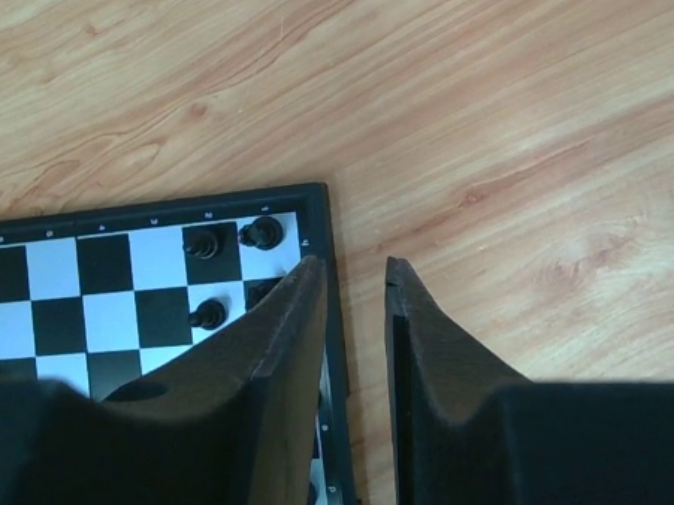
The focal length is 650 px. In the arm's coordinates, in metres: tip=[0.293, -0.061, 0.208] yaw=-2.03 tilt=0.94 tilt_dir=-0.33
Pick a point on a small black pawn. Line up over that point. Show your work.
Small black pawn: at (206, 315)
Going straight down, the gripper lands at: (433, 249)
Gap right in the picture ~ -0.116 m
Gap up in the picture ~ -0.034 m
Picture right, in the arm's axes = (cos(yaw), sin(yaw)) = (cos(-2.03), sin(-2.03)) = (-0.443, -0.896)
Picture up, in the arm's axes = (-sin(yaw), cos(yaw)) = (0.896, -0.443)
Move = gap right * picture right + gap up * picture up = -0.116 * (-0.443, -0.896) + (-0.034) * (0.896, -0.443) = (0.021, 0.119) m
Goal = tip + move = (0.293, -0.061) + (0.021, 0.119) = (0.314, 0.058) m
Distance to move = sqrt(0.021**2 + 0.119**2) = 0.121 m
Already lined up (within 0.02 m)? 0.121 >= 0.02, so no
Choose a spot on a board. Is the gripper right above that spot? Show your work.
Board: at (84, 281)
Going straight down, the gripper lands at: (433, 249)
Gap right in the picture ~ -0.191 m
Gap up in the picture ~ -0.018 m
Picture right, in the arm's axes = (cos(yaw), sin(yaw)) = (cos(-2.03), sin(-2.03)) = (-0.443, -0.896)
Picture up, in the arm's axes = (-sin(yaw), cos(yaw)) = (0.896, -0.443)
Move = gap right * picture right + gap up * picture up = -0.191 * (-0.443, -0.896) + (-0.018) * (0.896, -0.443) = (0.068, 0.179) m
Goal = tip + move = (0.293, -0.061) + (0.068, 0.179) = (0.361, 0.118) m
Distance to move = sqrt(0.068**2 + 0.179**2) = 0.191 m
Lined up (within 0.02 m)? 0.191 >= 0.02, so no
